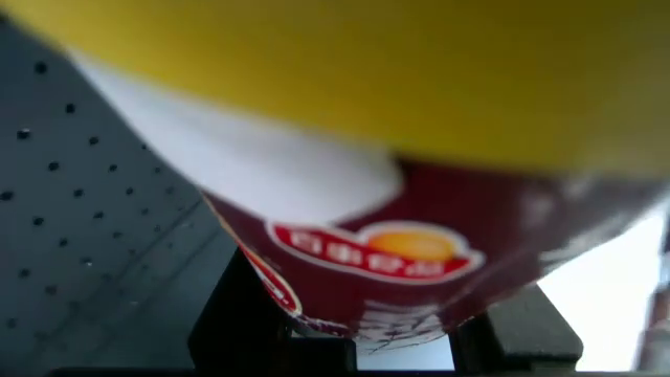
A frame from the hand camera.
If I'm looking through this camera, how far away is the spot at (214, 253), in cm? 31.2
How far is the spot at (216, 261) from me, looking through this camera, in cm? 31.2
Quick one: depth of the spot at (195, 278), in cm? 30.1
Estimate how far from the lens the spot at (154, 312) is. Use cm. 27.8
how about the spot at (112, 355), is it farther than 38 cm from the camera no
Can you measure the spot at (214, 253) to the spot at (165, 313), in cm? 6.1
